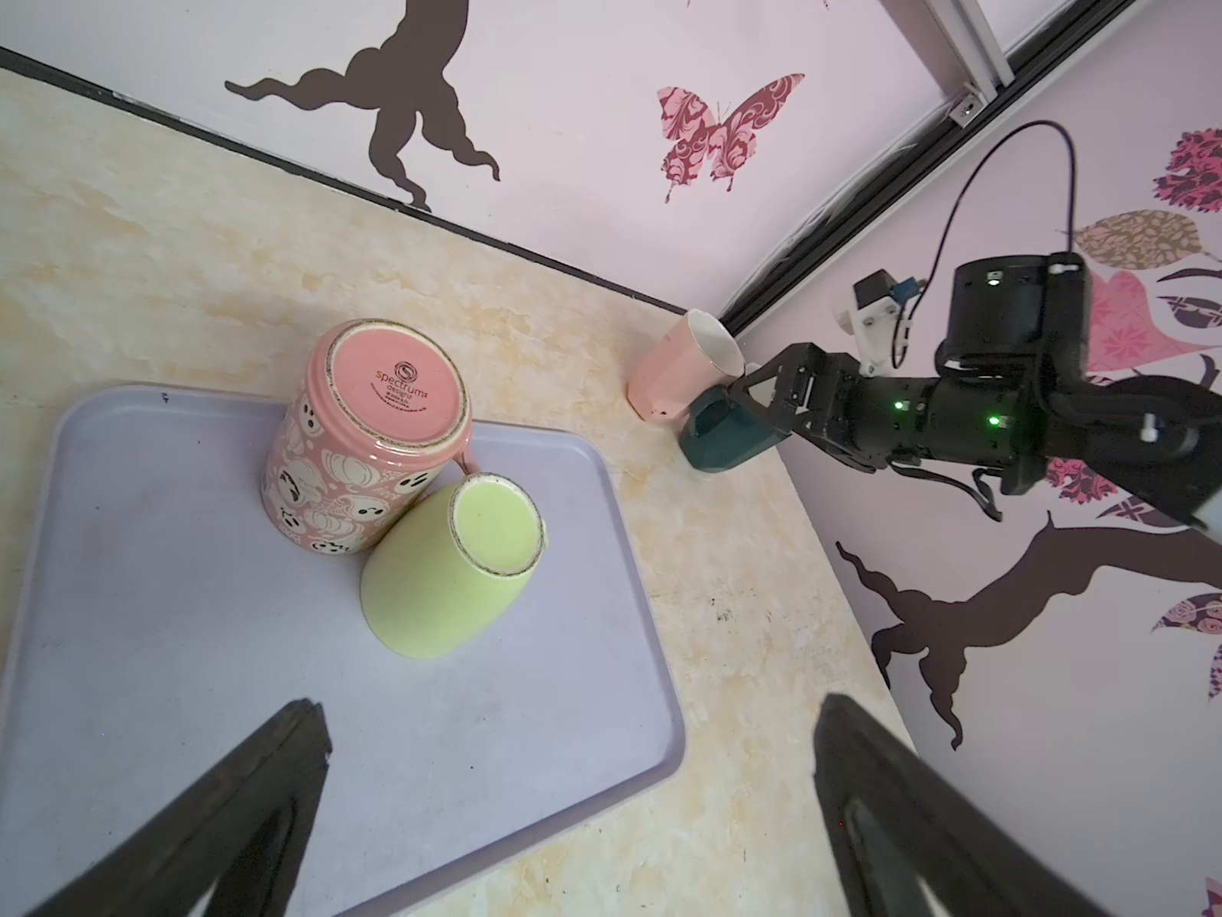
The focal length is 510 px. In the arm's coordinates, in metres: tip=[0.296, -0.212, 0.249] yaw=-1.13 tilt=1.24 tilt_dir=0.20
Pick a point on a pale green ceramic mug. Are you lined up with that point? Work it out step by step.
Pale green ceramic mug: pixel (452, 565)
Where the gripper would land, going straight down: (287, 831)
Offset right in the picture ≈ 0.025 m
Offset up in the picture ≈ 0.095 m
Picture right, in the arm's axes = (cos(yaw), sin(yaw)) = (cos(-1.13), sin(-1.13)) = (0.427, -0.904)
Picture up, in the arm's axes = (-sin(yaw), cos(yaw)) = (0.904, 0.427)
Move = offset right × picture right + offset up × picture up = 0.025 × (0.427, -0.904) + 0.095 × (0.904, 0.427) = (0.097, 0.018) m
New position = tip + move = (0.296, -0.212) + (0.097, 0.018) = (0.393, -0.194) m
Length of the move = √(0.097² + 0.018²) = 0.099 m
Lined up (within 0.02 m)? 0.099 ≥ 0.02, so no
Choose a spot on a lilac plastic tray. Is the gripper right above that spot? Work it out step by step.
Lilac plastic tray: pixel (182, 622)
Where the gripper would land, going straight down: (287, 831)
Offset right in the picture ≈ -0.076 m
Offset up in the picture ≈ 0.076 m
Picture right, in the arm's axes = (cos(yaw), sin(yaw)) = (cos(-1.13), sin(-1.13)) = (0.427, -0.904)
Picture up, in the arm's axes = (-sin(yaw), cos(yaw)) = (0.904, 0.427)
Move = offset right × picture right + offset up × picture up = -0.076 × (0.427, -0.904) + 0.076 × (0.904, 0.427) = (0.036, 0.101) m
New position = tip + move = (0.296, -0.212) + (0.036, 0.101) = (0.332, -0.111) m
Length of the move = √(0.036² + 0.101²) = 0.107 m
Lined up (within 0.02 m)? 0.107 ≥ 0.02, so no
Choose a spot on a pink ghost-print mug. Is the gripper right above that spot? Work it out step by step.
Pink ghost-print mug: pixel (376, 425)
Where the gripper would land, going straight down: (287, 831)
Offset right in the picture ≈ -0.030 m (measured in the arm's xy plane; from this camera angle, the point appears right of the landing spot)
Offset up in the picture ≈ 0.137 m
Picture right, in the arm's axes = (cos(yaw), sin(yaw)) = (cos(-1.13), sin(-1.13)) = (0.427, -0.904)
Picture up, in the arm's axes = (-sin(yaw), cos(yaw)) = (0.904, 0.427)
Move = offset right × picture right + offset up × picture up = -0.030 × (0.427, -0.904) + 0.137 × (0.904, 0.427) = (0.111, 0.086) m
New position = tip + move = (0.296, -0.212) + (0.111, 0.086) = (0.407, -0.126) m
Length of the move = √(0.111² + 0.086²) = 0.140 m
Lined up (within 0.02 m)? 0.140 ≥ 0.02, so no
